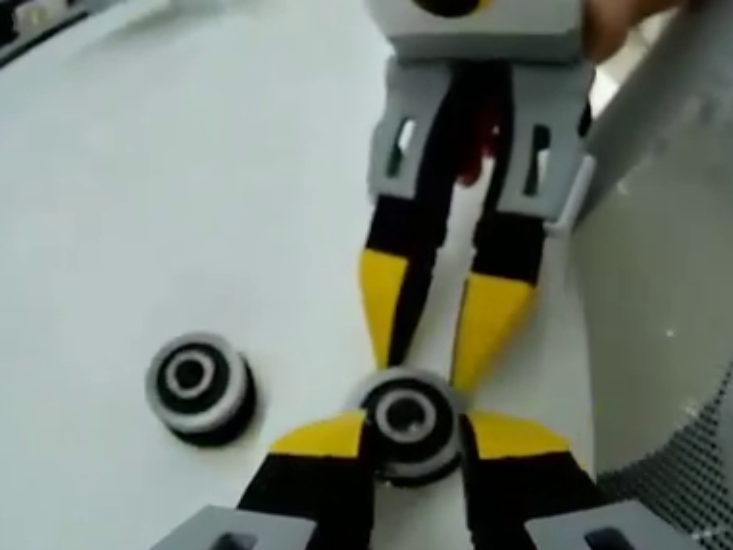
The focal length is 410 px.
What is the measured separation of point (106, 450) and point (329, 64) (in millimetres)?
385

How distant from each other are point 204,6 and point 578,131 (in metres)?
0.76

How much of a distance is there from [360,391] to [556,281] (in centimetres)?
11.5

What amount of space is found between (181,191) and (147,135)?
0.345 feet

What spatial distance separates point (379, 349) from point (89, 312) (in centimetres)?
15.5

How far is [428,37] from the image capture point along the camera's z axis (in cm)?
12.6

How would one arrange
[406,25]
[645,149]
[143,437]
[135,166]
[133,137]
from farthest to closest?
[133,137], [135,166], [645,149], [143,437], [406,25]

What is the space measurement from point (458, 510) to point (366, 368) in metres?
0.07

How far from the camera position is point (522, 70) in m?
0.13

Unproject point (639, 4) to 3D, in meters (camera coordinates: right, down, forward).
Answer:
(0.148, -0.145, 0.150)

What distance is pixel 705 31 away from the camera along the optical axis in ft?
0.47

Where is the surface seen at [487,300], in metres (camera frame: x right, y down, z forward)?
(0.041, 0.009, 0.134)

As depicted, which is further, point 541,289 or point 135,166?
point 135,166

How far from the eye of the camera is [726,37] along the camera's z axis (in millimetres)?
132

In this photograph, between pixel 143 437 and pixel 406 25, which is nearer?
pixel 406 25

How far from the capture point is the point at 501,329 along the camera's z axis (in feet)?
0.44

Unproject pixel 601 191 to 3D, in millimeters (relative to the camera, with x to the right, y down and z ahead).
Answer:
(155, -53, 235)

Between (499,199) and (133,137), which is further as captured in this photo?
(133,137)

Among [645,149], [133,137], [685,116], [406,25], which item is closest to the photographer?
[406,25]

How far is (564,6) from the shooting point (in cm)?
9.3

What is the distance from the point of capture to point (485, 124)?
6.51 inches

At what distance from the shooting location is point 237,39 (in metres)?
0.46

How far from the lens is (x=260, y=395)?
157 mm
